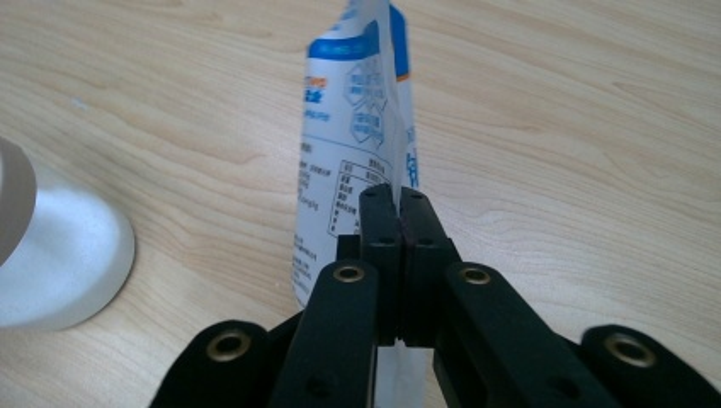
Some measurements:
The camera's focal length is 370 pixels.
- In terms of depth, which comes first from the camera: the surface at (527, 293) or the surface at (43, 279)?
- The surface at (43, 279).
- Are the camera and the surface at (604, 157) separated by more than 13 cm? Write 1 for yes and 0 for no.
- 1
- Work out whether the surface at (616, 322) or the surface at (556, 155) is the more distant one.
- The surface at (556, 155).
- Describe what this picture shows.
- A black robotic gripper pinches a white and blue printed packet above a light wood-grain surface, with a round white object off to the left.
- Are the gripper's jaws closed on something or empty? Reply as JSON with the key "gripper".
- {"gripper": "closed on something"}
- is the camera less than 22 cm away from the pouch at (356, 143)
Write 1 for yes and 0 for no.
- 1
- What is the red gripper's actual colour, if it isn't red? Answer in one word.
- Black
